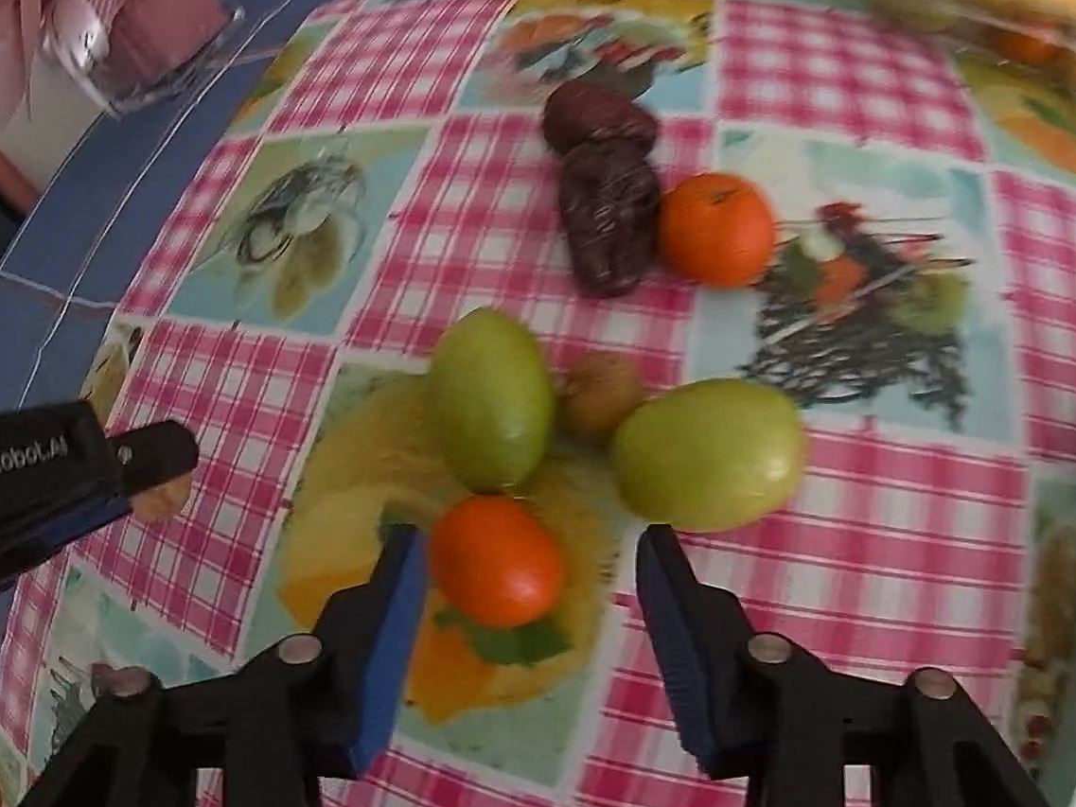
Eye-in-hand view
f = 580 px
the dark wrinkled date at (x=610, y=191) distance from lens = 17.9 centimetres.
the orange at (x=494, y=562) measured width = 3.6 centimetres.
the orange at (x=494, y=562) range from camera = 13.6 centimetres.
